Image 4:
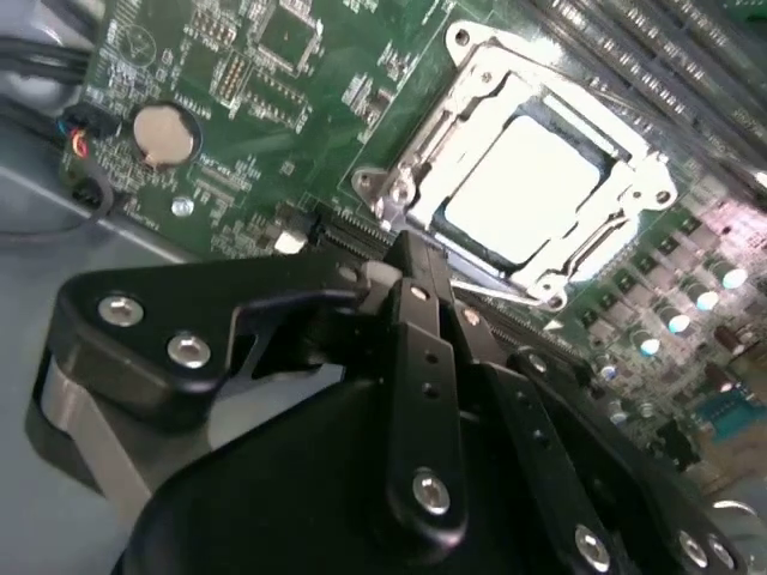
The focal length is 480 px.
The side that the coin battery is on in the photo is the left.
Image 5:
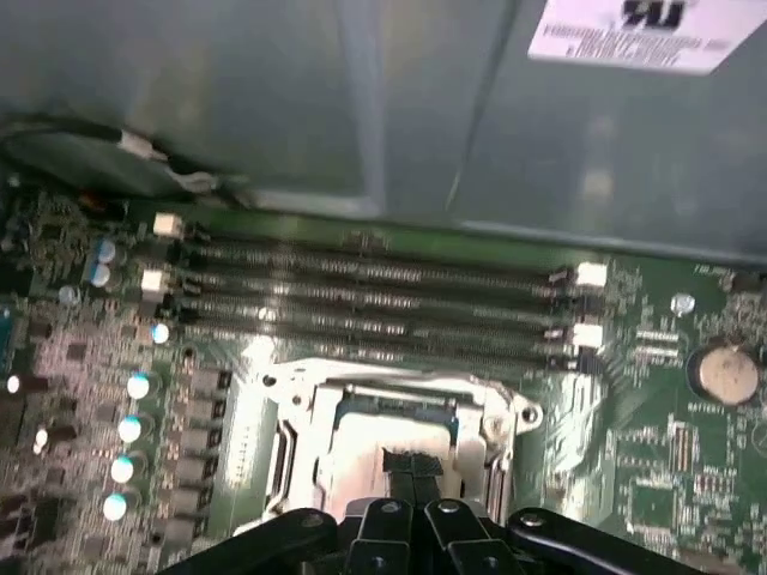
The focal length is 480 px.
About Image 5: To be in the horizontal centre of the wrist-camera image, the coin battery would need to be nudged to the left.
